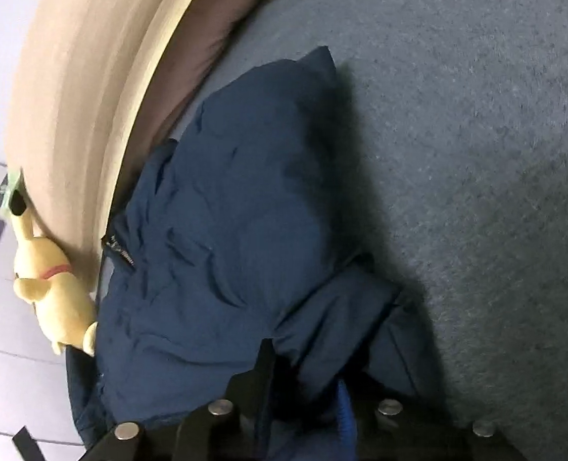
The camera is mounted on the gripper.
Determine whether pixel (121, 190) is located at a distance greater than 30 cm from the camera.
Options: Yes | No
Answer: Yes
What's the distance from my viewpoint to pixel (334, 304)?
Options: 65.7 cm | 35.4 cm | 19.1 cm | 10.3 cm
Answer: 10.3 cm
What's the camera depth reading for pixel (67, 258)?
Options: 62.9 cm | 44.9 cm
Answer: 62.9 cm
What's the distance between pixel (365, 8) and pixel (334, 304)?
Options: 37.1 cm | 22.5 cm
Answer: 22.5 cm
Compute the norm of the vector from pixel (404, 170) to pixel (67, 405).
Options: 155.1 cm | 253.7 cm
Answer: 155.1 cm
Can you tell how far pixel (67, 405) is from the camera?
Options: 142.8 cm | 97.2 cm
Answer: 97.2 cm
